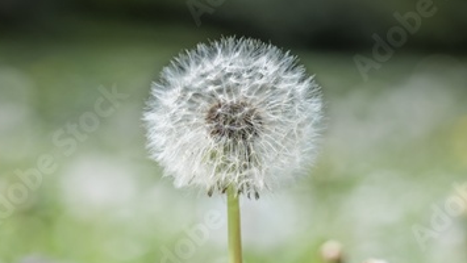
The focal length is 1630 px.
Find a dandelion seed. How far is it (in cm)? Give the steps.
Location: (233, 117)
Endpoints: (146, 124), (321, 111)
Apparent size = sqrt((321 - 146)**2 + (124 - 111)**2) = 175 px
Actual size ~ 4.5 cm
Distance from the camera = focal length * actual size / apparent size = 1630 * 4.5 / 175 = 41.9 cm
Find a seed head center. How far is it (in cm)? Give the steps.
Location: (233, 121)
Endpoints: (205, 119), (259, 124)
Apparent size = sqrt((259 - 205)**2 + (124 - 119)**2) = 54 px
Actual size ~ 1.4 cm
Distance from the camera = focal length * actual size / apparent size = 1630 * 1.4 / 54 = 42.3 cm
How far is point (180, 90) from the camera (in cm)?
42.5
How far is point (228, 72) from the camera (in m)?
0.422
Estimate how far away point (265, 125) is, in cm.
41.5
